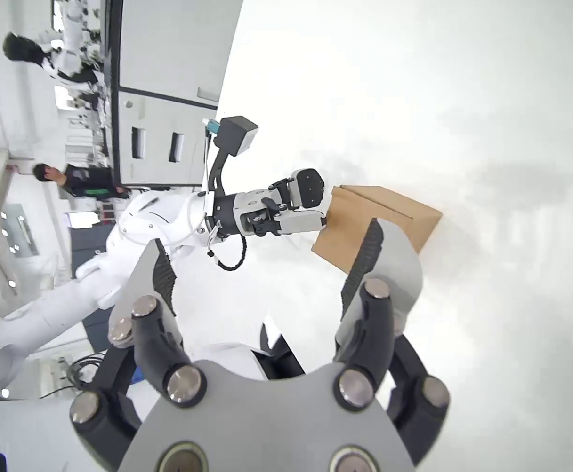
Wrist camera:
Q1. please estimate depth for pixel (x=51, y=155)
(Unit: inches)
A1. 156.5 in

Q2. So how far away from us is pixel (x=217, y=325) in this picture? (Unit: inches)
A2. 89.0 in

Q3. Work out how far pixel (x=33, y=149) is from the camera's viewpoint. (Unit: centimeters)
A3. 378.2 cm

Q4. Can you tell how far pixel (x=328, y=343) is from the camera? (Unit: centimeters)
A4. 38.5 cm

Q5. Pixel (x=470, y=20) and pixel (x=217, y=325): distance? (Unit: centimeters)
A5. 251.4 cm

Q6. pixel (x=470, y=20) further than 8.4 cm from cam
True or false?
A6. true

